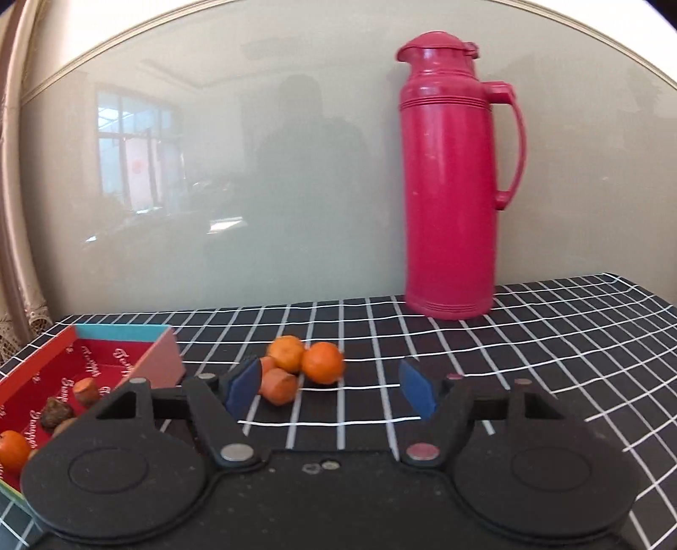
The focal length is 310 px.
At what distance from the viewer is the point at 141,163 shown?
1.443ft

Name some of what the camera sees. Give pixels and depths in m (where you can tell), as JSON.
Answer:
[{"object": "orange", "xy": [13, 451]}, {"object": "tall pink thermos jug", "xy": [453, 178], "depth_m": 0.336}, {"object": "box", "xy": [106, 339], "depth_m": 0.302}]

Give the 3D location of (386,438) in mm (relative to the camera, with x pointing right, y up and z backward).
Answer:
(41, -113, -216)

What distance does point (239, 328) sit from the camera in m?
0.411

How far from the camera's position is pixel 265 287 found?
0.506 meters

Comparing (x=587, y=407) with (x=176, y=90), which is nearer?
(x=587, y=407)

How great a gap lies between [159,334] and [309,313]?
0.677 feet

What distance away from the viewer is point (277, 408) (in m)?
0.258

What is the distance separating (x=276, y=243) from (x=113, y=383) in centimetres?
31.3

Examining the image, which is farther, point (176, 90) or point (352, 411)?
point (176, 90)

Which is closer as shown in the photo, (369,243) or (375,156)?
(375,156)

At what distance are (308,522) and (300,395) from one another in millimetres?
243

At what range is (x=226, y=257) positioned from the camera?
0.491 m

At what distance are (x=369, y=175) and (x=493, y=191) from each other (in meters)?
0.185

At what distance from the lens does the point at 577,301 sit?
1.241ft

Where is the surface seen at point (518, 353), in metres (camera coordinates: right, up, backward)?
(0.200, -0.071, -0.291)

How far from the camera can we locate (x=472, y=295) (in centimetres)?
37.4

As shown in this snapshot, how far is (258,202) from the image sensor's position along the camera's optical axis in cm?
46.3
